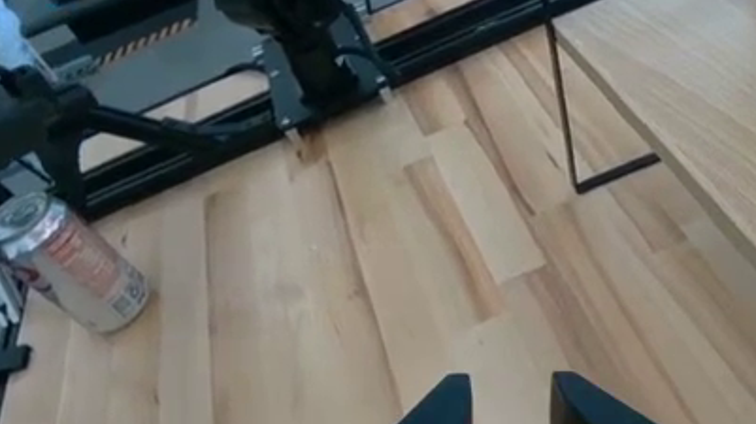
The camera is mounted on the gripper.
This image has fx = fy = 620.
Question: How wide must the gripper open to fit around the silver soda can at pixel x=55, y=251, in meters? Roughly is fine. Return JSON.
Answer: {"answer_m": 0.07}

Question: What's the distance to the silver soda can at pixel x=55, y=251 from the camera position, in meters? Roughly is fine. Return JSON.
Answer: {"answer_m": 0.47}

